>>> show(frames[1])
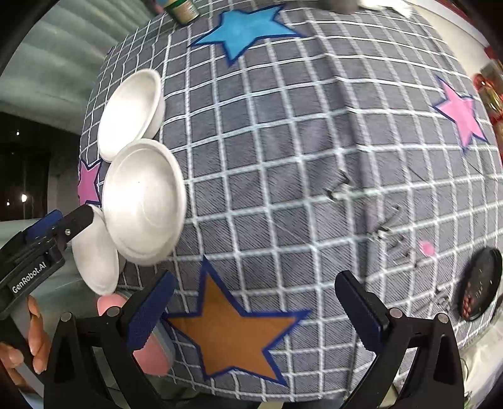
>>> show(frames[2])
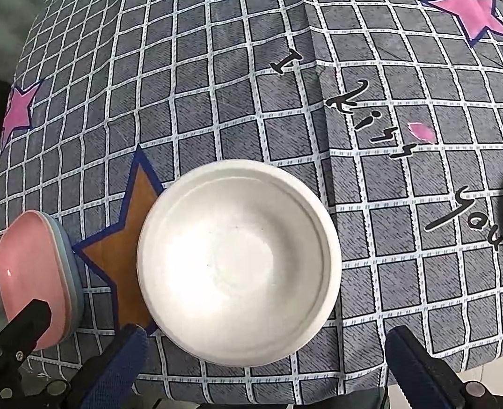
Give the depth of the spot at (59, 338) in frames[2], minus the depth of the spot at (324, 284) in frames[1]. 4.6 cm
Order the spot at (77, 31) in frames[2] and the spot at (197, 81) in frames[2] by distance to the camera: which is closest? the spot at (197, 81) in frames[2]
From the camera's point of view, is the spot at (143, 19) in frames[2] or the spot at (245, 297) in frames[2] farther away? the spot at (143, 19) in frames[2]
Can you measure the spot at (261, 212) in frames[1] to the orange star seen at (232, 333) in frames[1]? about 14.1 cm
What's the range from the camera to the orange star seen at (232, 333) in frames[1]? about 18.8 cm
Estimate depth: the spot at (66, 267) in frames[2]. about 22.8 cm
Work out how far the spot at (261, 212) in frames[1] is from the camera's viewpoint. about 18.5 cm
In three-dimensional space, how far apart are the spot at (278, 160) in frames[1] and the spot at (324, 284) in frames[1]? about 12.9 cm
